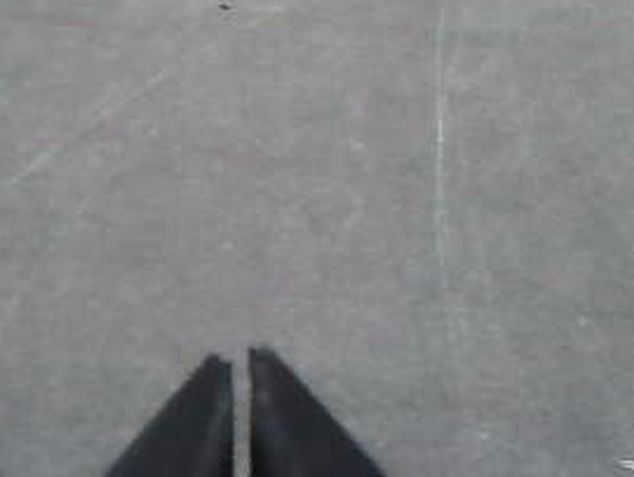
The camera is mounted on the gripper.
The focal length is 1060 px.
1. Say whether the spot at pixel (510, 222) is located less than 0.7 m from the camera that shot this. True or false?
true
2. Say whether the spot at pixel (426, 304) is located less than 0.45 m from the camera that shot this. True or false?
true
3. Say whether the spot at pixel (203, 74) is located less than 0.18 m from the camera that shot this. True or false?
false
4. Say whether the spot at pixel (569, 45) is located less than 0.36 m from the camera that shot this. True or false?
false
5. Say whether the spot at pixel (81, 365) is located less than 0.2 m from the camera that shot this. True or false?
false
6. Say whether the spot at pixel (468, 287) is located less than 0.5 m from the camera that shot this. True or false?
true
